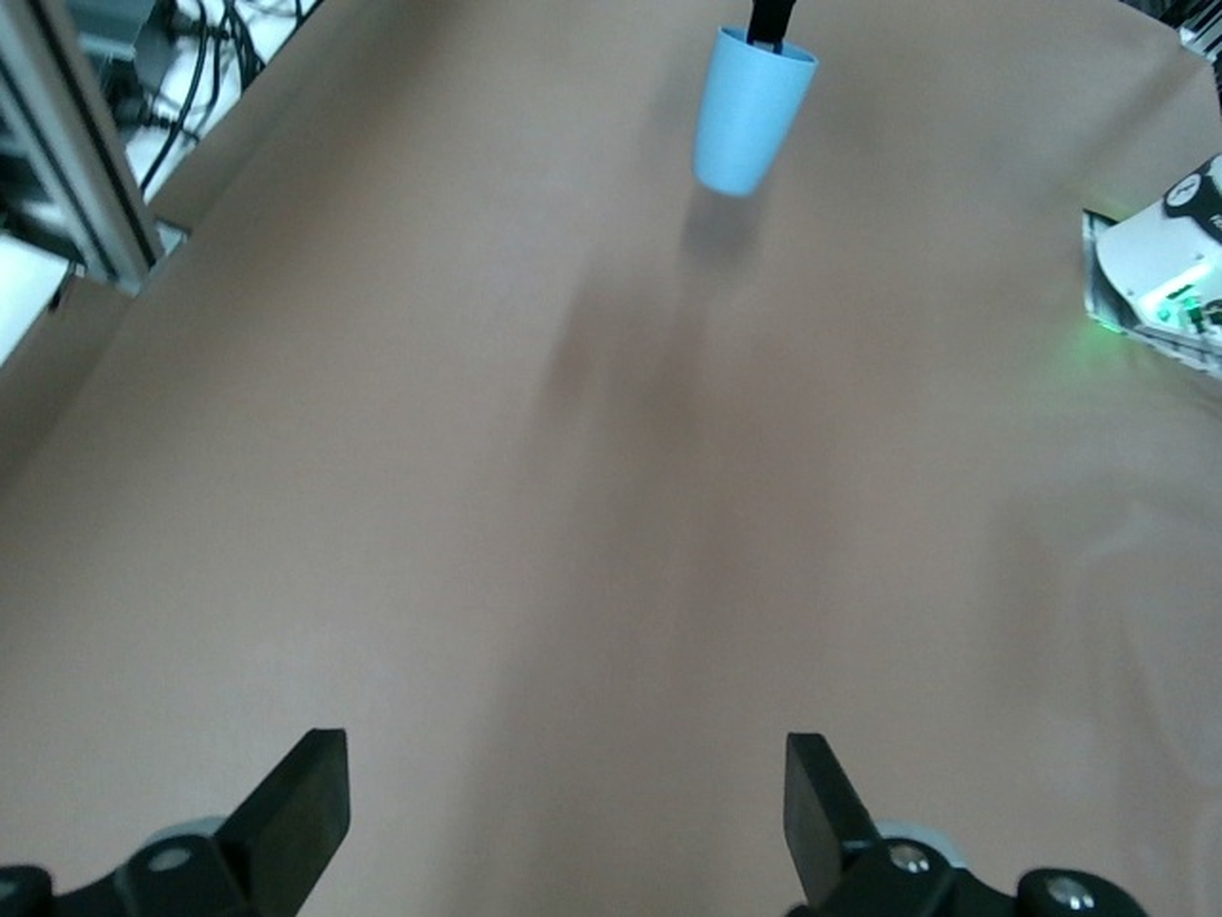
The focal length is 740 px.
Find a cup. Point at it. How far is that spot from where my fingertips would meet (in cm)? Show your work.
Where the fingertips would meet: pixel (570, 746), depth ≈ 16.4 cm
Cup: pixel (736, 161), depth ≈ 61.7 cm
Forward = object depth - fingertip depth = 61.7 - 16.4 = 45.3 cm
Right of the fingertips ≈ 11.0 cm
Down from the fingertips ≈ -31.8 cm
Total distance = sqrt(forward^2 + right^2 + down^2) = sqrt(45.3^2 + 11.0^2 + (-31.8)^2) = 56.4 cm
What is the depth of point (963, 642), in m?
0.641
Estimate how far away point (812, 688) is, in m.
0.586
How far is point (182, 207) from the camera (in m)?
0.612
